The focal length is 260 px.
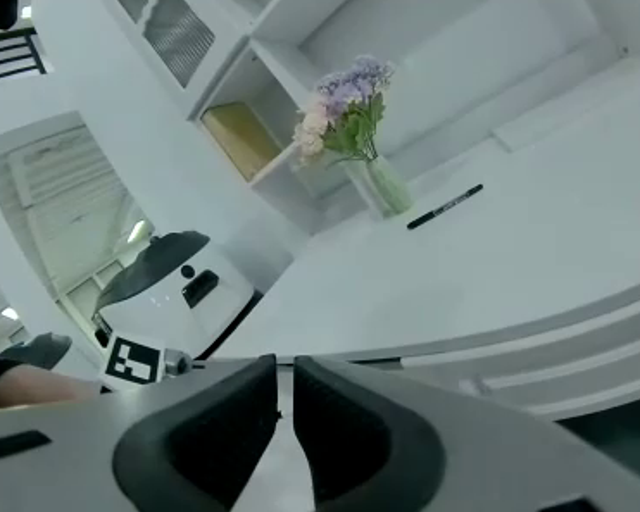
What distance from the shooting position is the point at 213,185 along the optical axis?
1112mm

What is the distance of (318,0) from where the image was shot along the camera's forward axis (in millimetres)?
453

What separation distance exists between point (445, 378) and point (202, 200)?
49.26 inches

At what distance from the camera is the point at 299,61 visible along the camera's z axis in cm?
57.2

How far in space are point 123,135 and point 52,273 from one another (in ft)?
13.008

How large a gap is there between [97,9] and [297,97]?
4.831 feet

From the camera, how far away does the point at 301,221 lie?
81.2cm

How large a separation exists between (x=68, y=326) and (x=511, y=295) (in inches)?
68.68

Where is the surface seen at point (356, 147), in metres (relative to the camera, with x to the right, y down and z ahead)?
(0.076, -0.215, 0.493)

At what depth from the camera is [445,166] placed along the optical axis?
2.047 ft

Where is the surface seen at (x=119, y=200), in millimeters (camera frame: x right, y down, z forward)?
(-2947, -762, 3111)

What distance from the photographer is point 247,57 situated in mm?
492

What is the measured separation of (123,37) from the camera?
777 millimetres

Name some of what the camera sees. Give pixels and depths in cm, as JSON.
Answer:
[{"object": "black pen", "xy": [444, 209], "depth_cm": 43.3}]

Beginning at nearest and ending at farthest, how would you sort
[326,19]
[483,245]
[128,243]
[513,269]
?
[513,269] → [483,245] → [326,19] → [128,243]

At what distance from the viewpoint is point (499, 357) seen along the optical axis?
0.205m

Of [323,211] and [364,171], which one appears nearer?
[364,171]

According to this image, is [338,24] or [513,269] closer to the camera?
[513,269]
